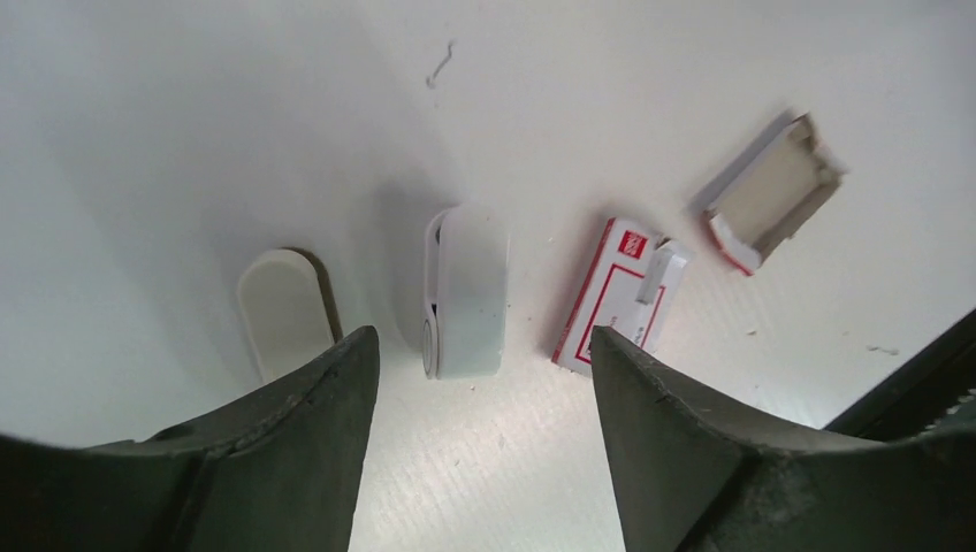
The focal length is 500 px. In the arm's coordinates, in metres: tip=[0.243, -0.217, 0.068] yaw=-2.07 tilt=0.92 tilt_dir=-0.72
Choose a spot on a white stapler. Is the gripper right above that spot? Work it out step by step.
White stapler: pixel (466, 293)
Where the gripper would land: (466, 330)
Gap right in the picture ~ 0.000 m
Gap up in the picture ~ 0.013 m
Picture right, in the arm's axes = (cos(yaw), sin(yaw)) = (cos(-2.07), sin(-2.07)) = (-0.479, -0.878)
Picture up, in the arm's axes = (-sin(yaw), cos(yaw)) = (0.878, -0.479)
Move = gap right * picture right + gap up * picture up = 0.000 * (-0.479, -0.878) + 0.013 * (0.878, -0.479) = (0.011, -0.006) m
Goal = tip + move = (0.243, -0.217) + (0.011, -0.006) = (0.254, -0.223) m
Distance to move = sqrt(0.011**2 + (-0.006)**2) = 0.013 m
Lined up (within 0.02 m)? 0.013 < 0.02, so yes
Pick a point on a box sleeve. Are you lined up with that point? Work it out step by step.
Box sleeve: pixel (610, 299)
Where the gripper would land: (466, 330)
Gap right in the picture ~ 0.065 m
Gap up in the picture ~ 0.009 m
Picture right, in the arm's axes = (cos(yaw), sin(yaw)) = (cos(-2.07), sin(-2.07)) = (-0.479, -0.878)
Picture up, in the arm's axes = (-sin(yaw), cos(yaw)) = (0.878, -0.479)
Move = gap right * picture right + gap up * picture up = 0.065 * (-0.479, -0.878) + 0.009 * (0.878, -0.479) = (-0.023, -0.061) m
Goal = tip + move = (0.243, -0.217) + (-0.023, -0.061) = (0.220, -0.278) m
Distance to move = sqrt((-0.023)**2 + (-0.061)**2) = 0.065 m
Lined up (within 0.02 m)? 0.065 >= 0.02, so no
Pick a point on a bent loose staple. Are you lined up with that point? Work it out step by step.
Bent loose staple: pixel (441, 63)
Where the gripper would land: (466, 330)
Gap right in the picture ~ -0.003 m
Gap up in the picture ~ 0.104 m
Picture right, in the arm's axes = (cos(yaw), sin(yaw)) = (cos(-2.07), sin(-2.07)) = (-0.479, -0.878)
Picture up, in the arm's axes = (-sin(yaw), cos(yaw)) = (0.878, -0.479)
Move = gap right * picture right + gap up * picture up = -0.003 * (-0.479, -0.878) + 0.104 * (0.878, -0.479) = (0.093, -0.047) m
Goal = tip + move = (0.243, -0.217) + (0.093, -0.047) = (0.336, -0.264) m
Distance to move = sqrt(0.093**2 + (-0.047)**2) = 0.104 m
Lined up (within 0.02 m)? 0.104 >= 0.02, so no
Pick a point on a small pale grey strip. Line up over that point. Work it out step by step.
Small pale grey strip: pixel (658, 275)
Where the gripper would land: (466, 330)
Gap right in the picture ~ 0.085 m
Gap up in the picture ~ 0.019 m
Picture right, in the arm's axes = (cos(yaw), sin(yaw)) = (cos(-2.07), sin(-2.07)) = (-0.479, -0.878)
Picture up, in the arm's axes = (-sin(yaw), cos(yaw)) = (0.878, -0.479)
Move = gap right * picture right + gap up * picture up = 0.085 * (-0.479, -0.878) + 0.019 * (0.878, -0.479) = (-0.024, -0.084) m
Goal = tip + move = (0.243, -0.217) + (-0.024, -0.084) = (0.219, -0.301) m
Distance to move = sqrt((-0.024)**2 + (-0.084)**2) = 0.087 m
Lined up already (within 0.02 m)? 0.087 >= 0.02, so no
